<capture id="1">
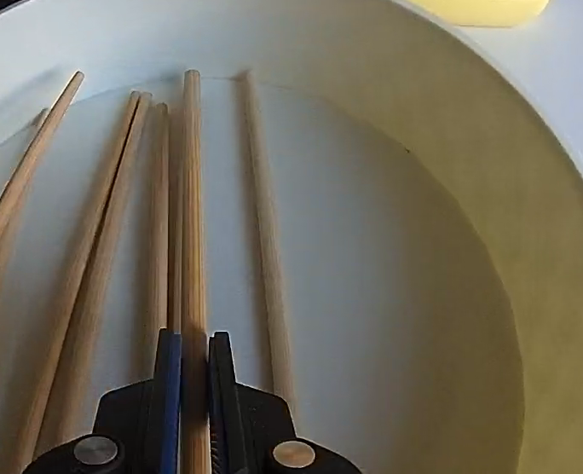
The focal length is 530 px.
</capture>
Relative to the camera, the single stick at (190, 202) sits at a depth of 181 mm.
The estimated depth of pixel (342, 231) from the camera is 180 mm.
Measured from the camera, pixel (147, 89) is 214 mm away.
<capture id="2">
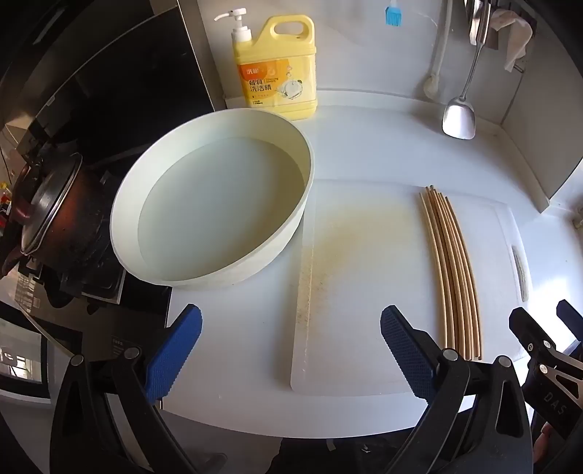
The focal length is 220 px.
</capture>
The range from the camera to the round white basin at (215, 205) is 288 mm.
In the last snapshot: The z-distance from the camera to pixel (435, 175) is 311 mm.
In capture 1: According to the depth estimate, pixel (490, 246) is 169 mm from the camera.
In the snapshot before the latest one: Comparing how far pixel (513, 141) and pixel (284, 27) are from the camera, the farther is pixel (284, 27).
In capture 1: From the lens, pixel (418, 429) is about 148 mm away.
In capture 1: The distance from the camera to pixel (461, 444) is 145 mm.
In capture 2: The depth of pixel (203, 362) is 221 mm.
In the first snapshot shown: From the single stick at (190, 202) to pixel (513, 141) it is 109 mm.
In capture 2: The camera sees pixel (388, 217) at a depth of 271 mm.
